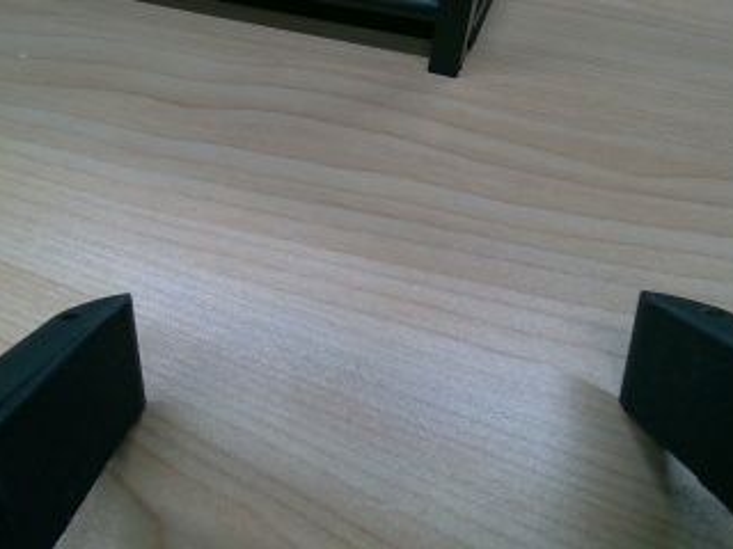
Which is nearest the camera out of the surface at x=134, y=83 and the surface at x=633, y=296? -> surface at x=633, y=296
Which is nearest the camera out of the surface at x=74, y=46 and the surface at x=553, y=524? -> surface at x=553, y=524
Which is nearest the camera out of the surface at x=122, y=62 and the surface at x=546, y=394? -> surface at x=546, y=394
